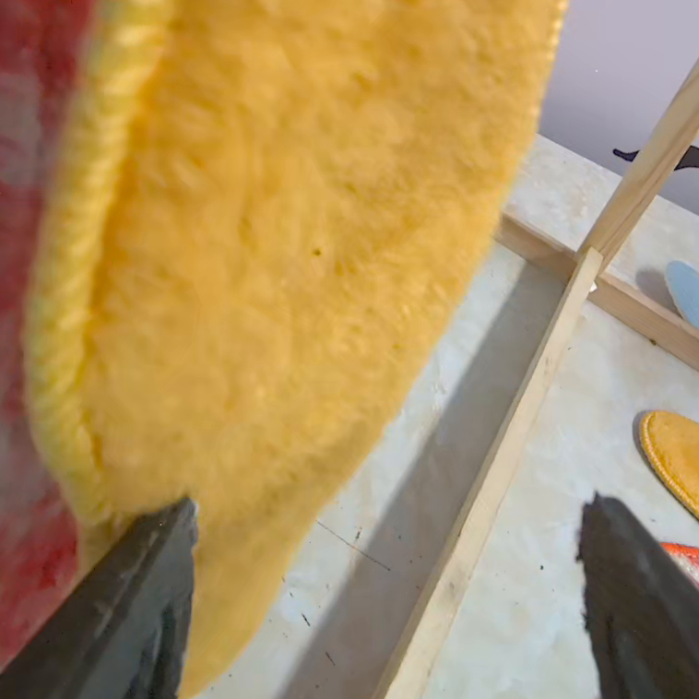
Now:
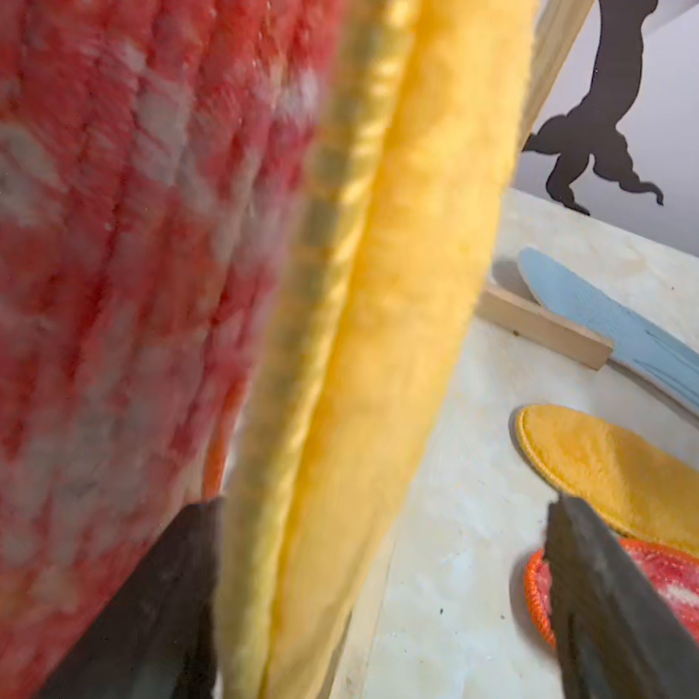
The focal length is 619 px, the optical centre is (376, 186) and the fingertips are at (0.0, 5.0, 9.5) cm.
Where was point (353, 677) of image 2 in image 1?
[456, 584]
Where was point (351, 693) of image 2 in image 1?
[453, 595]
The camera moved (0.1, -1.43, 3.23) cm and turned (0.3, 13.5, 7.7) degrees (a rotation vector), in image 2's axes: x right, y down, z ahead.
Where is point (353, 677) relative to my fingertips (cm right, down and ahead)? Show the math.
In image 1: (456, 584)
Lens distortion: small
Corrected for the turn = (456, 584) rotated by (-0.3, -13.5, -7.7) degrees = (362, 579)
Parallax in y = 579 − 677 = -98 px
Pixels from centre = 579 − 186 = 393 px
Depth = (focal length × move down − pixels from centre × move ahead) ÷ parallax = (619 × (-1.43) − 393 × 3.23) ÷ (-98) = (-885.17 − 1269.39) ÷ (-98) = -2154.56 ÷ (-98) = 22.0 cm
Right of the camera ≈ -0.8 cm
Down from the camera ≈ 16.4 cm
Offset = (right, down, depth) − fingertips = (-0.8, 16.4, 22.0) − (0.0, 5.0, 9.5) = (-0.8, 11.4, 12.5) cm
Between the fingers? no
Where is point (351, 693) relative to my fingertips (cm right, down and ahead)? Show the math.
In image 1: (453, 595)
Lens distortion: small
Corrected for the turn = (453, 595) rotated by (-0.3, -13.5, -7.7) degrees = (361, 591)
Parallax in y = 591 − 693 = -102 px
Pixels from centre = 591 − 186 = 405 px
Depth = (focal length × move down − pixels from centre × move ahead) ÷ parallax = (619 × (-1.43) − 405 × 3.23) ÷ (-102) = (-885.17 − 1308.15) ÷ (-102) = -2193.32 ÷ (-102) = 21.5 cm
Right of the camera ≈ -0.9 cm
Down from the camera ≈ 16.5 cm
Offset = (right, down, depth) − fingertips = (-0.9, 16.5, 21.5) − (0.0, 5.0, 9.5) = (-0.9, 11.5, 12.0) cm
Between the fingers? no
